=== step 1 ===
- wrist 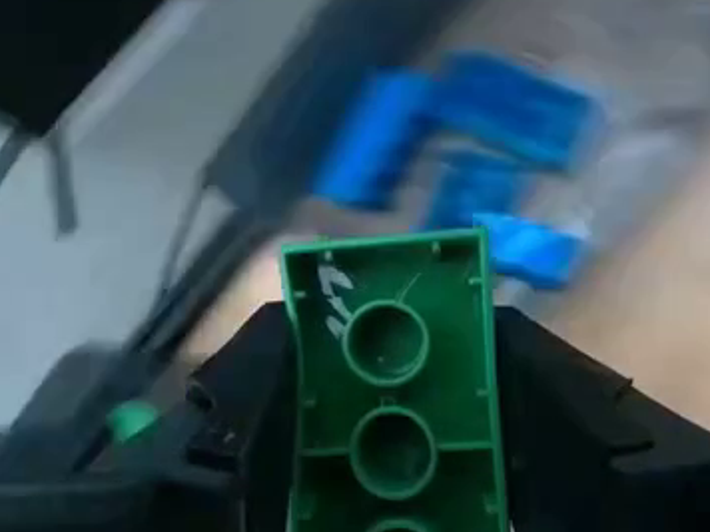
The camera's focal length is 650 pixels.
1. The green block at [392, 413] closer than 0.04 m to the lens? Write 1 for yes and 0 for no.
0
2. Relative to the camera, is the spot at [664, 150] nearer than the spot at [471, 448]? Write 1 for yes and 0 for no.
0
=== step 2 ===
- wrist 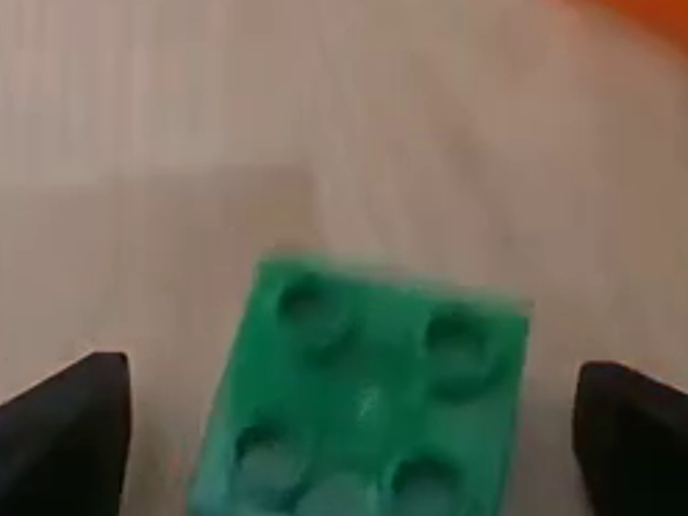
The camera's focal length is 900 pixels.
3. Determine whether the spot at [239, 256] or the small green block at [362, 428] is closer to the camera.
small green block at [362, 428]
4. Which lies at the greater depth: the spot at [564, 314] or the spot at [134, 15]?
spot at [134, 15]
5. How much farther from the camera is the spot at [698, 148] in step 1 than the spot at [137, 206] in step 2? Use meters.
0.146
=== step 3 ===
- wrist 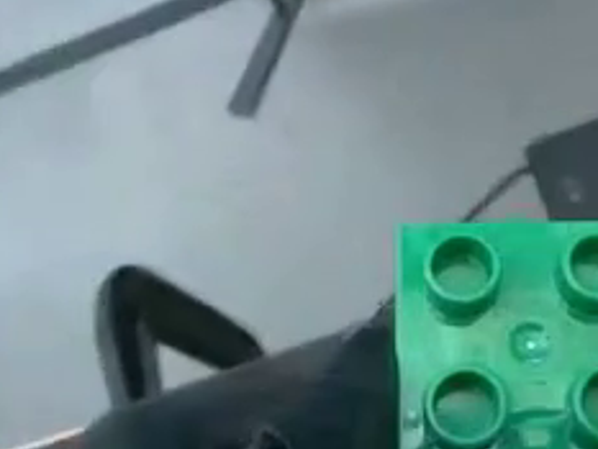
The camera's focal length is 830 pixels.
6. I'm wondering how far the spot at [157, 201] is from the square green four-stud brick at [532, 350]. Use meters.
1.485
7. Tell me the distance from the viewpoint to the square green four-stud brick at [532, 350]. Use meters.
0.094
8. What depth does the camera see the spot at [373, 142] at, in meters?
1.398
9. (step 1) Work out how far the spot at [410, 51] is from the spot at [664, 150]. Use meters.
0.121
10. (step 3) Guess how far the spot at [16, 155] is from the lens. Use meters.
1.761
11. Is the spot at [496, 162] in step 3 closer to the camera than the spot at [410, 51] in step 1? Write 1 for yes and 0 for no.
0
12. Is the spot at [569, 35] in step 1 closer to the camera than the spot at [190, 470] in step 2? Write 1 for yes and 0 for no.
0
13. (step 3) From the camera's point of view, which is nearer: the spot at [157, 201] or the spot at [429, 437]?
spot at [429, 437]
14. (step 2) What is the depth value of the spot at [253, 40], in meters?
0.141
